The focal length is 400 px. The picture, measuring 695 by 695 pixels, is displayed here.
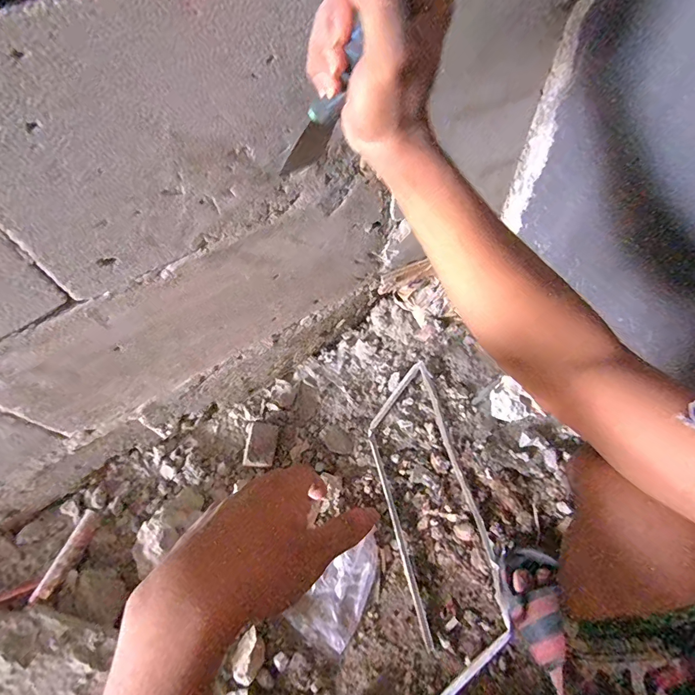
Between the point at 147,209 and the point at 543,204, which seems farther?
the point at 543,204

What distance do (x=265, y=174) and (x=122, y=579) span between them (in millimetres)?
569

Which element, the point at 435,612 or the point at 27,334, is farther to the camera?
the point at 435,612

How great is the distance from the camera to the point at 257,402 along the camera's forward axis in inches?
27.16

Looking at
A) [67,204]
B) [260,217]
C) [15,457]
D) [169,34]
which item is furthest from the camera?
[15,457]

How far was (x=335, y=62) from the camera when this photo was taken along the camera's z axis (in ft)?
0.74

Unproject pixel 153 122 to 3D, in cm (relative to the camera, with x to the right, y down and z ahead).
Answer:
(-13.6, -15.7, 28.0)

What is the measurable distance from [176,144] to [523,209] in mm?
474

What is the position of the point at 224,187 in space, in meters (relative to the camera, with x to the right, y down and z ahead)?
(-0.108, -0.140, 0.350)

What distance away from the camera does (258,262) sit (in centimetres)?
44.6

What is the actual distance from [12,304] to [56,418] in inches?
7.15

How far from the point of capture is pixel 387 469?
25.40 inches

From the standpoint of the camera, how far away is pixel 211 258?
401mm

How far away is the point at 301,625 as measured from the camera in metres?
0.56

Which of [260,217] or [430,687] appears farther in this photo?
[430,687]

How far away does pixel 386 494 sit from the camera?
24.86 inches

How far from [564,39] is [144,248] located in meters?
0.47

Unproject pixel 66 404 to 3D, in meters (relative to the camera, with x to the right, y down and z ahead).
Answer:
(-0.311, 0.063, 0.444)

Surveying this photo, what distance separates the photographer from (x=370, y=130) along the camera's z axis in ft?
0.80

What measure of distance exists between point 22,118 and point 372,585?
0.63 meters

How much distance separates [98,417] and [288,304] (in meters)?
0.27

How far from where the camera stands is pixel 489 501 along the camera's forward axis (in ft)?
2.05

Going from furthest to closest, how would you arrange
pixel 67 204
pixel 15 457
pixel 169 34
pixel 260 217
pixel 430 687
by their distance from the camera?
pixel 430 687, pixel 15 457, pixel 260 217, pixel 67 204, pixel 169 34
